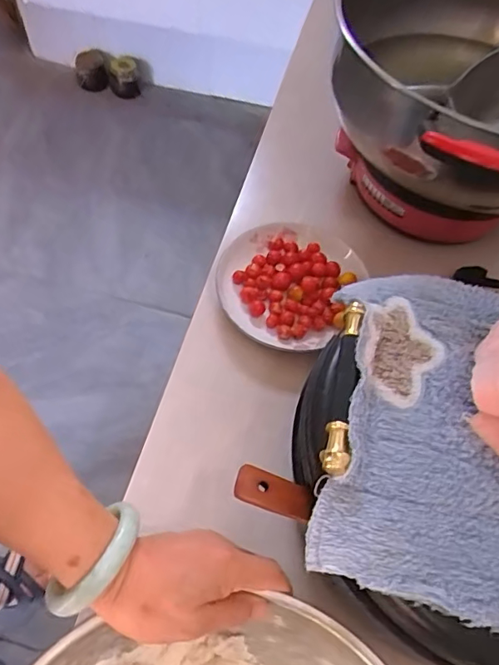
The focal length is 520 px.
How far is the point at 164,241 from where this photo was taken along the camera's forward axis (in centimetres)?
147.5

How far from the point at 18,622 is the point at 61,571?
2.830 ft

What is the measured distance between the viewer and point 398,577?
315 mm

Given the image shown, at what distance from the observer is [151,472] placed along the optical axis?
475 millimetres

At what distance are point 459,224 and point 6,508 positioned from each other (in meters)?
0.539

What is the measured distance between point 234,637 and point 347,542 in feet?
0.455

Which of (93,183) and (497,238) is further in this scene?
(93,183)

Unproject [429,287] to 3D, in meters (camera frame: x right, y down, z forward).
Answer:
(0.154, -0.039, 0.441)

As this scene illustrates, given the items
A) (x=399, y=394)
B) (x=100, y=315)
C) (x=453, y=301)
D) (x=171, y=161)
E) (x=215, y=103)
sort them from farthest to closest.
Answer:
(x=215, y=103) → (x=171, y=161) → (x=100, y=315) → (x=453, y=301) → (x=399, y=394)

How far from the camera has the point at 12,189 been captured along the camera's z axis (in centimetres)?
152.9

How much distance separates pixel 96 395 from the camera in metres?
1.261

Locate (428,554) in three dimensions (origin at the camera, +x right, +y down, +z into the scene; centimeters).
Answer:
(11.1, 13.8, 32.0)

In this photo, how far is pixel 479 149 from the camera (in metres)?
0.401

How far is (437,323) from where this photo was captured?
0.415 metres

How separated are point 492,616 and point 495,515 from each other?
5.9 centimetres

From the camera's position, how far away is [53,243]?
1.478 metres

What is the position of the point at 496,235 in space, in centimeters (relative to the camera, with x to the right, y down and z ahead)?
(31.1, -12.2, 65.1)

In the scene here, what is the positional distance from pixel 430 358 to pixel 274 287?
230 mm

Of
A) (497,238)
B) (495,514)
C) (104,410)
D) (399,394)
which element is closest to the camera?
(495,514)

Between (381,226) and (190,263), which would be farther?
(190,263)

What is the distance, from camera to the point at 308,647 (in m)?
0.380

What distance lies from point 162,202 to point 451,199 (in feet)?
3.675

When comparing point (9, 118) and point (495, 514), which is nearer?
point (495, 514)
